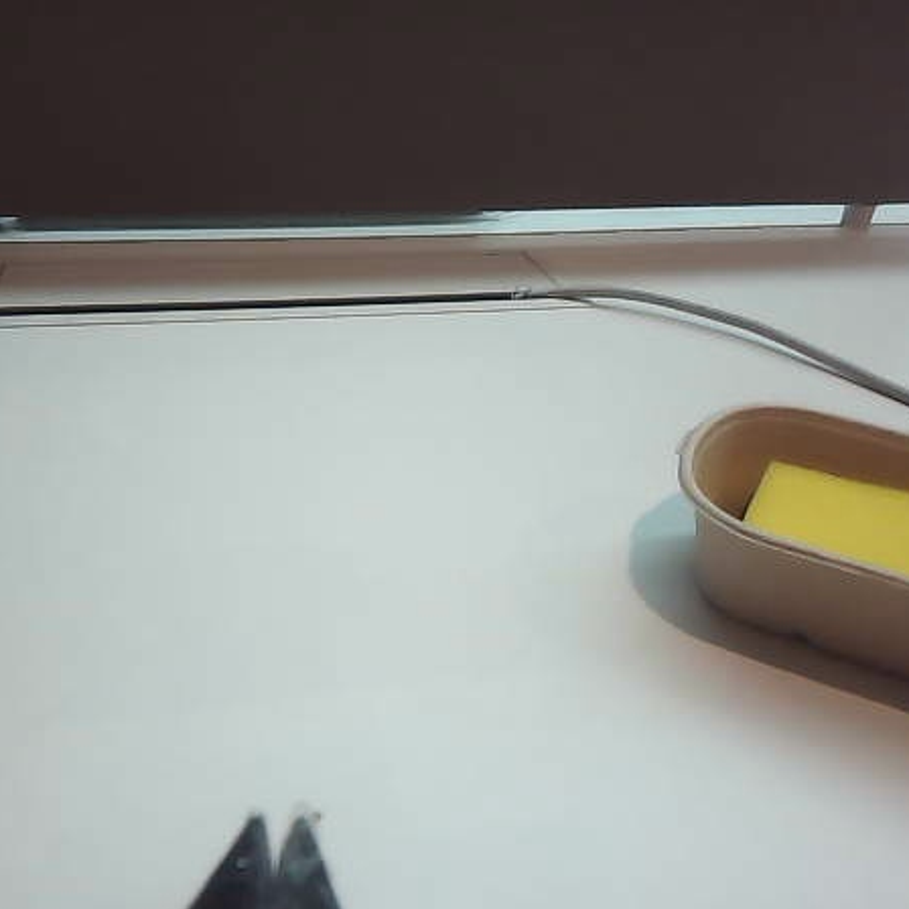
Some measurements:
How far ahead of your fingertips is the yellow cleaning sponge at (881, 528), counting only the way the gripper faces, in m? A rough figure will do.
0.23 meters.
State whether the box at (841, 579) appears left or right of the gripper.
Right.
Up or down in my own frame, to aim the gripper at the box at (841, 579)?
Down.
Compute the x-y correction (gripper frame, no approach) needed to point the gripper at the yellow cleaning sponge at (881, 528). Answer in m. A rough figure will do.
Right: 0.19 meters; down: 0.10 meters.
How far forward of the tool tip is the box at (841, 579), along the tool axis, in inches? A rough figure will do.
7 inches.
